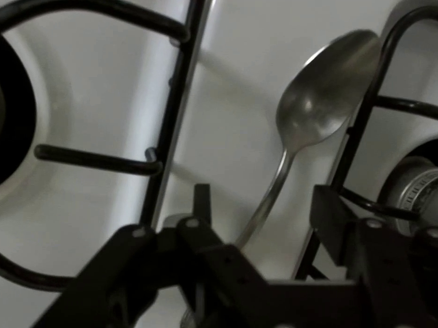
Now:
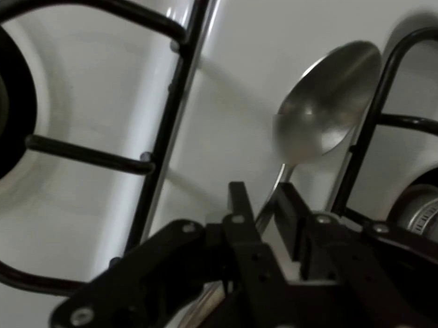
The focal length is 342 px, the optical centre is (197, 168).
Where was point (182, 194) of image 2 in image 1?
[188, 187]
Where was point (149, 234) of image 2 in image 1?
[157, 226]
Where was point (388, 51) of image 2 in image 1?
[385, 33]
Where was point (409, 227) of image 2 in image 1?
[400, 199]
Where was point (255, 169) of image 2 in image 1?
[257, 158]
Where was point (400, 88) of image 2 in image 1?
[396, 68]
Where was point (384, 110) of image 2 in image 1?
[380, 92]
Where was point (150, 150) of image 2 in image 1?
[154, 144]
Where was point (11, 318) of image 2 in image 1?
[28, 310]
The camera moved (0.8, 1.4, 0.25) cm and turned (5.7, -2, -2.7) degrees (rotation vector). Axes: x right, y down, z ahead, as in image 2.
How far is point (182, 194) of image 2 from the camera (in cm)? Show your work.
Match in image 1: (188, 187)
Lens distortion: small
With the camera's turn undone = (188, 187) rotated by (-5.7, 2, 2.7) degrees = (198, 221)
Shift in y = 221 - 194 = 27 px
Pixels from centre = 221 - 168 = 53 px
Depth = (focal length * move down - pixels from centre * move ahead) / shift = (342 * 1.4 - 53 * 0.25) / 27 = (478.8 - 13.25) / 27 = 465.55 / 27 = 17.2 cm
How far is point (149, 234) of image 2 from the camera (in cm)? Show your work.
Match in image 1: (157, 226)
Lens distortion: small
With the camera's turn undone = (157, 226) rotated by (-5.7, 2, 2.7) degrees = (165, 260)
Shift in y = 260 - 234 = 26 px
Pixels from centre = 260 - 168 = 92 px
Depth = (focal length * move down - pixels from centre * move ahead) / shift = (342 * 1.4 - 92 * 0.25) / 26 = (478.8 - 23) / 26 = 455.8 / 26 = 17.5 cm
